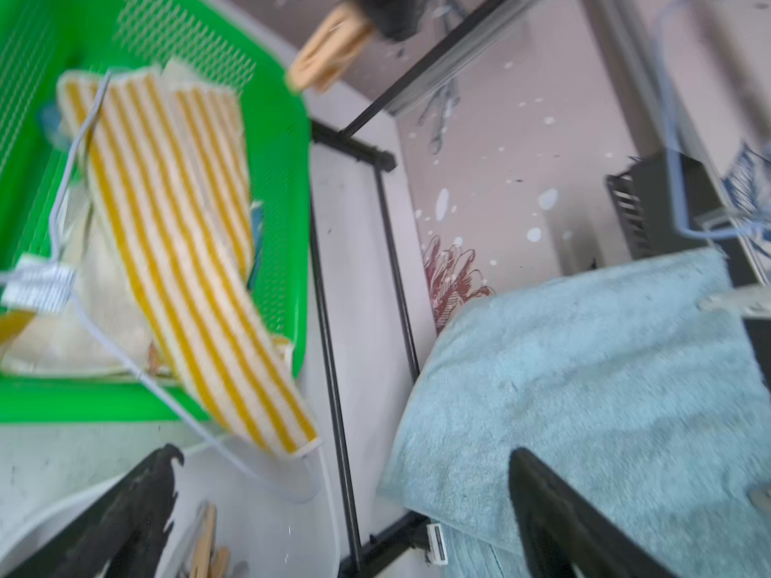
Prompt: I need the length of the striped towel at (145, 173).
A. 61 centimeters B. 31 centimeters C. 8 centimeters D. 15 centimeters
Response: B. 31 centimeters

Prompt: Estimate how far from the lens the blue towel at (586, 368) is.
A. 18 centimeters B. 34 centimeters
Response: B. 34 centimeters

